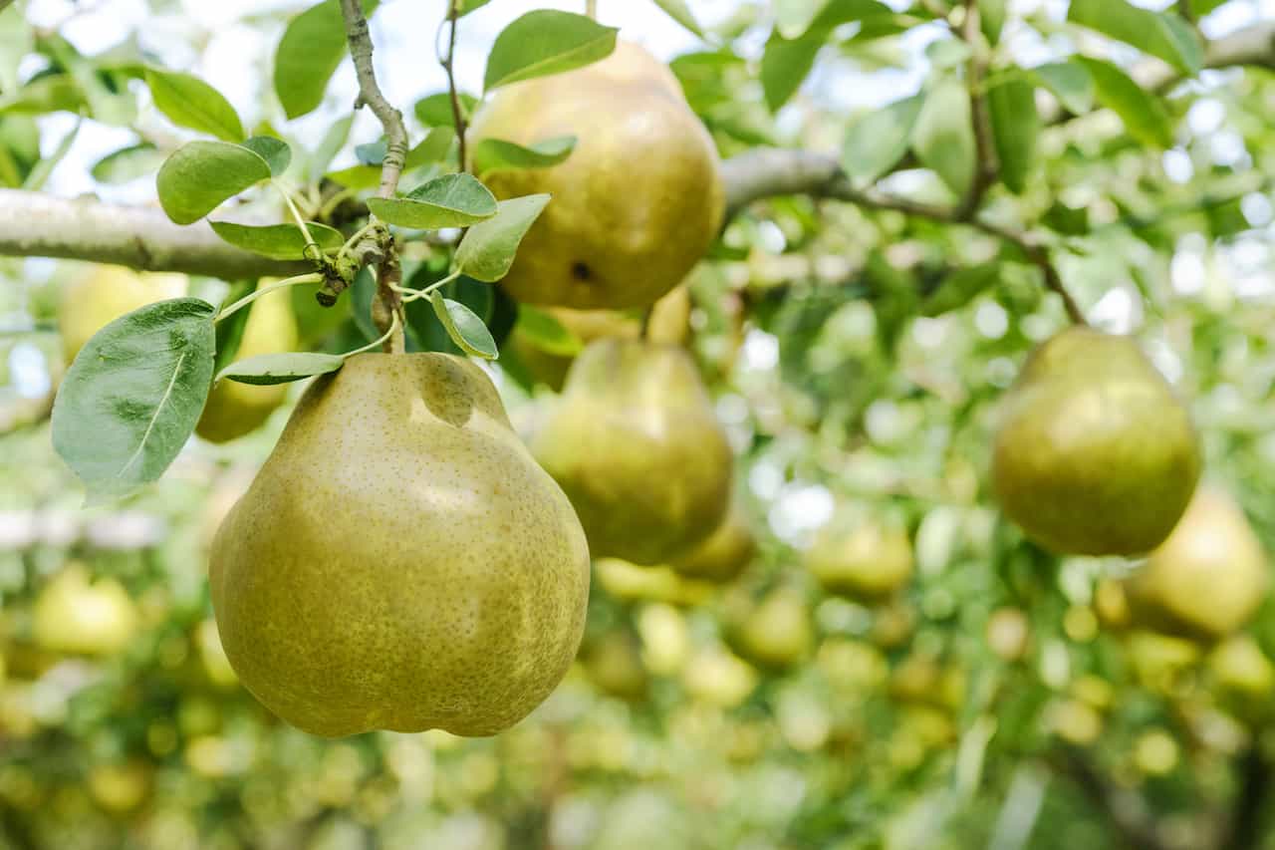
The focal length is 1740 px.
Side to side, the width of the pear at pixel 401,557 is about nine centimetres.
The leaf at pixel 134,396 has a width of three centimetres.
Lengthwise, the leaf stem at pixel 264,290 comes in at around three centimetres.
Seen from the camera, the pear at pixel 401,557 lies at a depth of forty-two centimetres.
